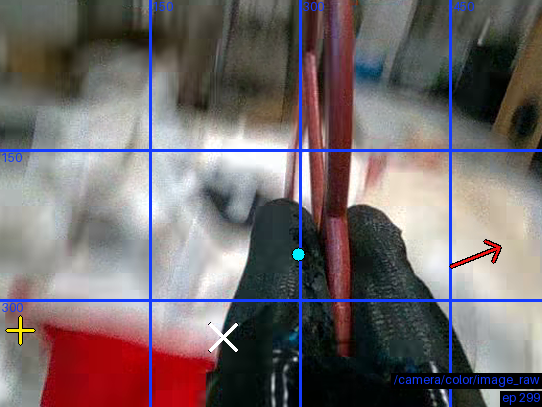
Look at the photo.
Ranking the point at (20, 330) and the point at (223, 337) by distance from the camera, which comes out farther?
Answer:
point at (20, 330)
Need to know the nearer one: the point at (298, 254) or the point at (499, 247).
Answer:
point at (298, 254)
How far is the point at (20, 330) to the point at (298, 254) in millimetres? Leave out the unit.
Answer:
272
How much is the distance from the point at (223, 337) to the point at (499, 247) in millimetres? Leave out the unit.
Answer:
379
